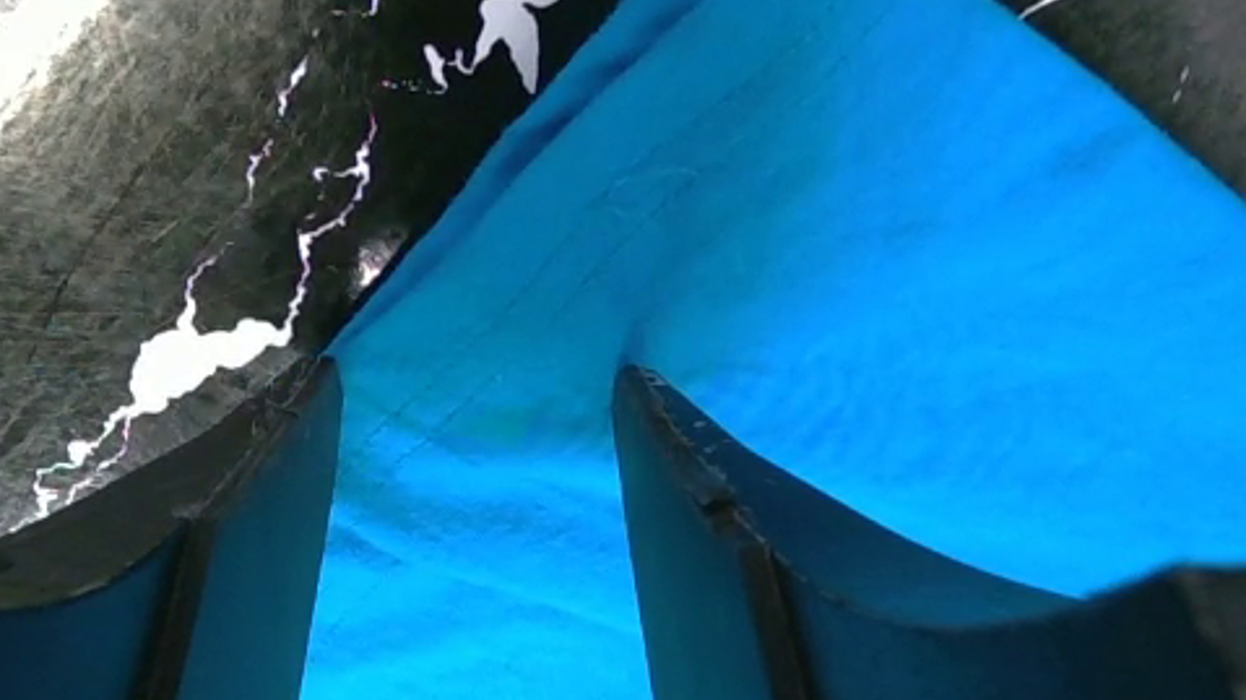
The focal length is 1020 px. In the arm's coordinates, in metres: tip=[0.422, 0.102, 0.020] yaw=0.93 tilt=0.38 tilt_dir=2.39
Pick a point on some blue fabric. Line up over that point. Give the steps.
Blue fabric: at (815, 186)
Going straight down, the gripper lands at: (473, 370)
Offset right in the picture ≈ 0.045 m
Offset up in the picture ≈ 0.033 m
Picture right, in the arm's axes = (cos(yaw), sin(yaw)) = (cos(0.93), sin(0.93)) = (0.598, 0.802)
Picture up, in the arm's axes = (-sin(yaw), cos(yaw)) = (-0.802, 0.598)
Move = offset right × picture right + offset up × picture up = 0.045 × (0.598, 0.802) + 0.033 × (-0.802, 0.598) = (0.000, 0.056) m
Target = tip + move = (0.422, 0.102) + (0.000, 0.056) = (0.422, 0.158) m
Distance to move = √(0.000² + 0.056²) = 0.056 m
Already lined up (within 0.02 m)? 0.056 ≥ 0.02, so no
